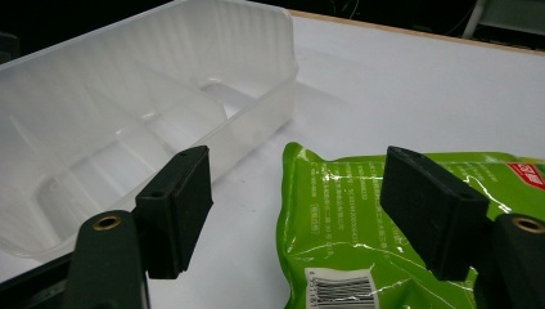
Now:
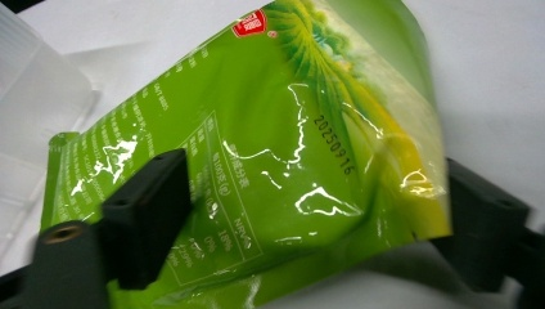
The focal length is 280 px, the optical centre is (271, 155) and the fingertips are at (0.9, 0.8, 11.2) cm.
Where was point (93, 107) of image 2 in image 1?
[283, 127]
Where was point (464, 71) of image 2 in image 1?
out of view
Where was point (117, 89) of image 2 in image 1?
[310, 125]
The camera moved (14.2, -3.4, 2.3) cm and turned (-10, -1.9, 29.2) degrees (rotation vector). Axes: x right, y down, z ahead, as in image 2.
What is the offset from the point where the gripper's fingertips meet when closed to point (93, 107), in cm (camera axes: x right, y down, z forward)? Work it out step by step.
Match in image 1: (283, 127)
Lens distortion: small
Corrected for the turn = (283, 127) rotated by (10, 1.9, -29.2) degrees = (264, 74)
Parallax in x = 264 - 93 = 171 px
Pixels from centre = 264 - 271 = -7 px
Depth = (focal length * move right - pixels from centre * move ahead) / parallax = (280 * 14.2 - (-7) * 2.3) / 171 = (3976 - (-16.1)) / 171 = 3992.1 / 171 = 23.3 cm
Right of the camera = (x - centre x) * depth / focal length = (93 - 271) * 23.3 / 280 = -14.8 cm
Down from the camera = (y - centre y) * depth / focal length = (107 - 155) * 23.3 / 280 = -4.0 cm
Offset = (right, down, depth) - fingertips = (-14.8, -4.0, 23.3) - (0.9, 0.8, 11.2) = (-15.7, -4.8, 12.1) cm
Between the fingers? no
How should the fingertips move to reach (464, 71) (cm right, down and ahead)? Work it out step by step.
Match in image 1: out of view, so can't triangulate
Depth by eye: about 11.8 cm
Right of the camera = (x - centre x) * depth / focal length = (464 - 271) * 11.8 / 280 = 8.1 cm
Down from the camera = (y - centre y) * depth / focal length = (71 - 155) * 11.8 / 280 = -3.5 cm
Offset = (right, down, depth) - fingertips = (8.1, -3.5, 11.8) - (0.9, 0.8, 11.2) = (7.2, -4.3, 0.6) cm
Between the fingers? no
